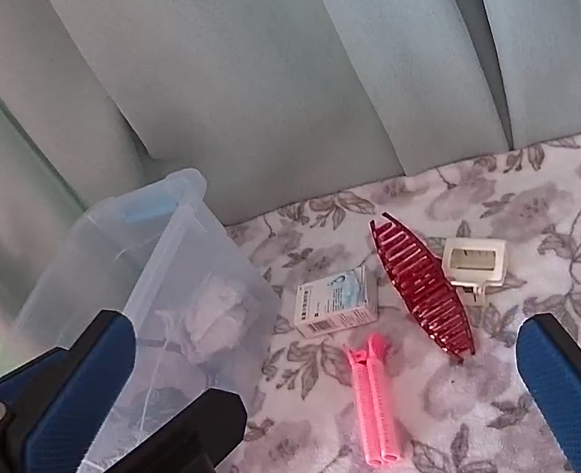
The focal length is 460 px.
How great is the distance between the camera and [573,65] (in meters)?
0.314

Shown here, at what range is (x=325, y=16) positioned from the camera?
337 mm

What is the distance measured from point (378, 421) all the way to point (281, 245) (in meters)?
0.264

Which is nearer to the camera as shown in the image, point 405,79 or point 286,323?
point 405,79

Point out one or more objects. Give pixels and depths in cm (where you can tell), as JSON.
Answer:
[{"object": "dark red comb clip", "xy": [421, 292], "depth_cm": 33.5}, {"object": "clear plastic bin", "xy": [133, 273]}, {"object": "small white-and-blue box", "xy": [338, 303], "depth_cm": 38.8}, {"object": "pink hair clip", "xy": [375, 396], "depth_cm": 31.6}]

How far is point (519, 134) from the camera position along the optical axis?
15.06 inches

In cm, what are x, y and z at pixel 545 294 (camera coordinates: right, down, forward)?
(19.0, 4.9, 30.8)

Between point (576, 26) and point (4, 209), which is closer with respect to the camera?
point (576, 26)

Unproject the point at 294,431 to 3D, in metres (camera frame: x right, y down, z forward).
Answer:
(0.001, 0.160, 0.354)

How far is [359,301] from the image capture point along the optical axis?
0.377 m

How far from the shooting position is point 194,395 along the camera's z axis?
13.51 inches

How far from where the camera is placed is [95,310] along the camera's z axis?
1.560 ft

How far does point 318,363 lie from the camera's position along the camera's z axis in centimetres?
38.9

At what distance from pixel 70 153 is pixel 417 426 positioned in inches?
17.57

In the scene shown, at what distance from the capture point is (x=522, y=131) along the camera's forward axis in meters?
0.380

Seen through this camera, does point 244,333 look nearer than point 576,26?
No

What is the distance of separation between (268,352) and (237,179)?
0.656 feet

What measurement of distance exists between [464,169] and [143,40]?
326mm
